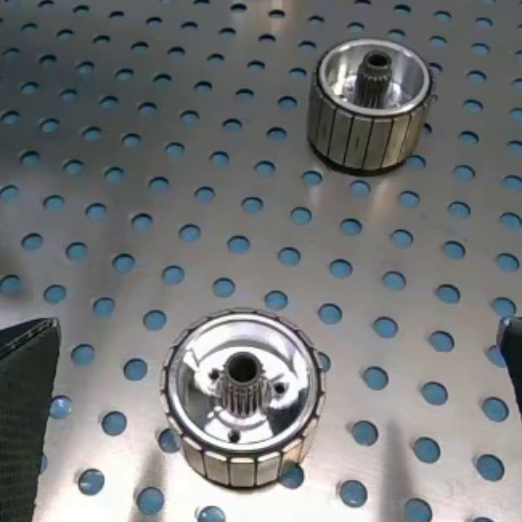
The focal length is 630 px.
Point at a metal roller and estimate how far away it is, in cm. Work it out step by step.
Location: (371, 82)
Endpoints: (311, 100), (426, 111)
Apparent size = sqrt((426 - 311)**2 + (111 - 100)**2) = 116 px
Actual size ~ 3.4 cm
Depth = focal length * actual size / apparent size = 630 * 3.4 / 116 = 18.5 cm
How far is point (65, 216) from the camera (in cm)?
19.7
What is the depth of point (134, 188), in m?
0.202
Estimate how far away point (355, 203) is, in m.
0.196
